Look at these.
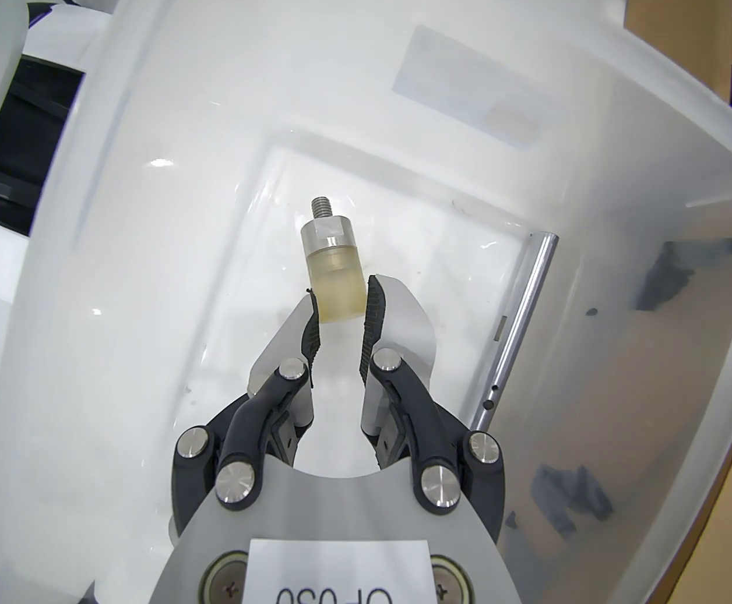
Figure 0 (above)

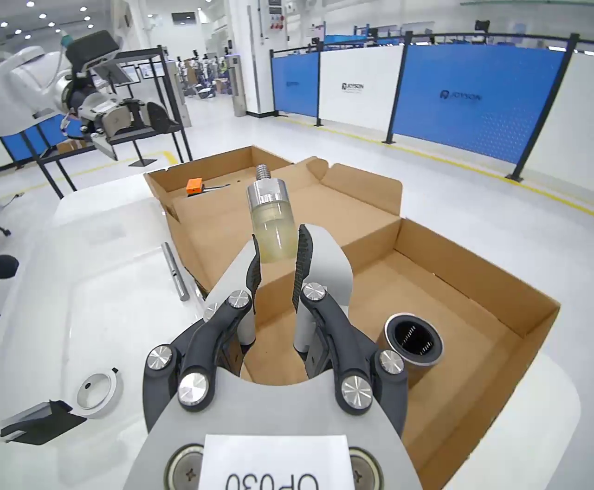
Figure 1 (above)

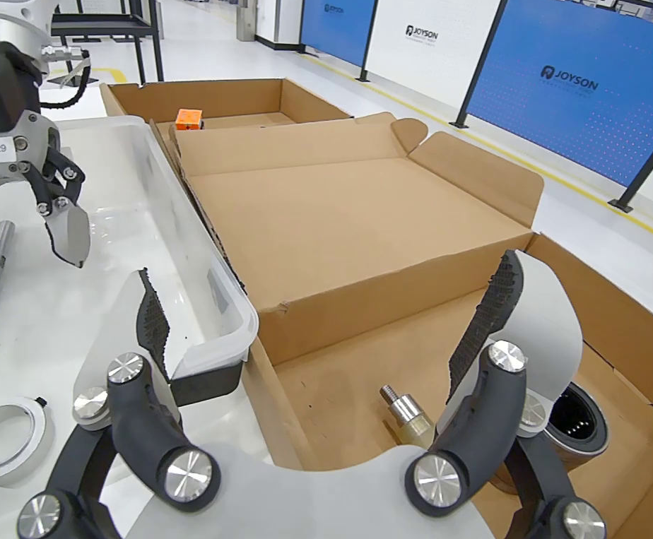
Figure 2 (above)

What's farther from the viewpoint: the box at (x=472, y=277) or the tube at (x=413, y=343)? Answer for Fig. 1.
The box.
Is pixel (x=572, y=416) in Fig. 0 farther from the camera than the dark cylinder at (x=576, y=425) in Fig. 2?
No.
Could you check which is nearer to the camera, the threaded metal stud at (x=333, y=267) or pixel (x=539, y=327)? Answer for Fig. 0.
The threaded metal stud at (x=333, y=267).
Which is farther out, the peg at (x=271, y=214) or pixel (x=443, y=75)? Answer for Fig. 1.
Pixel (x=443, y=75).
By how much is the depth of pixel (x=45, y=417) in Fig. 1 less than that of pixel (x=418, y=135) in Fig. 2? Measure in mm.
293 millimeters.
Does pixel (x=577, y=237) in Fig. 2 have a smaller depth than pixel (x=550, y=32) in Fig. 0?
No.
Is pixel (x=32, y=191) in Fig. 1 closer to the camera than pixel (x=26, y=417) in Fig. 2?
No.
